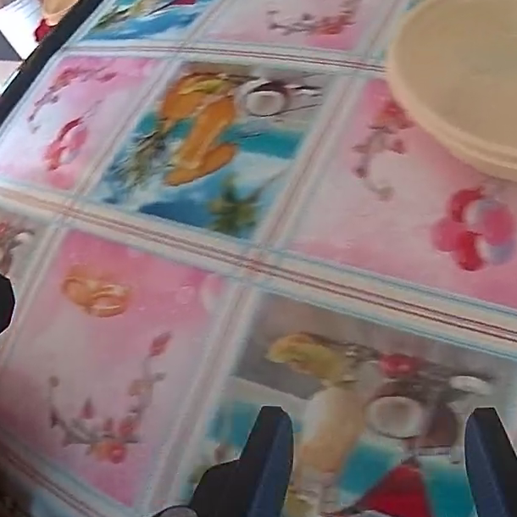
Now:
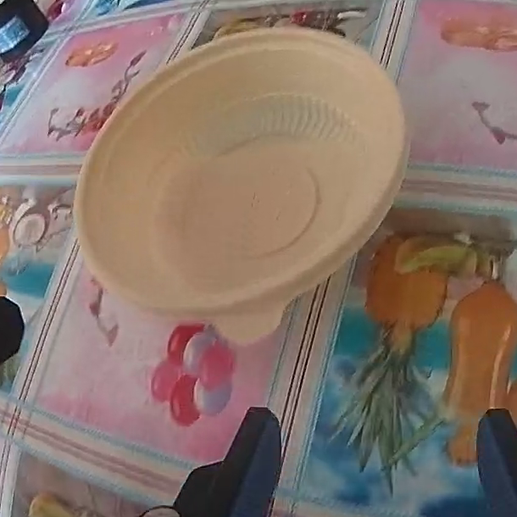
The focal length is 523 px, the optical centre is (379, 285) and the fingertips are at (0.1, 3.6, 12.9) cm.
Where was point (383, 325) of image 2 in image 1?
out of view
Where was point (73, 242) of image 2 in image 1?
[327, 116]
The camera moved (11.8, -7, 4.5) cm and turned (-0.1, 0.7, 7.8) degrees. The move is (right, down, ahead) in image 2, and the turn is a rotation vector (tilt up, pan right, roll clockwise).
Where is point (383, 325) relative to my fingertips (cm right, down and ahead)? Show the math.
Match in image 1: out of view, so can't triangulate
Estimated depth ≈ 20.5 cm
Right of the camera = (x - centre x) · depth / focal length = (383 - 379) · 20.5 / 523 = 0.2 cm
Down from the camera = (y - centre y) · depth / focal length = (325 - 285) · 20.5 / 523 = 1.6 cm
Offset = (right, down, depth) - fingertips = (0.2, 1.6, 20.5) - (0.1, 3.6, 12.9) = (0.1, -2.0, 7.6) cm
Between the fingers? no
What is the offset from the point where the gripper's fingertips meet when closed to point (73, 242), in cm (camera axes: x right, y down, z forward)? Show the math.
Match in image 1: (327, 116)
Lens distortion: too large to triangulate
Estimated depth ≈ 24.8 cm
Right of the camera ≈ -16.6 cm
Down from the camera ≈ -2.3 cm
Offset = (right, down, depth) - fingertips = (-16.6, -2.3, 24.8) - (0.1, 3.6, 12.9) = (-16.7, -5.9, 11.9) cm
Between the fingers? no
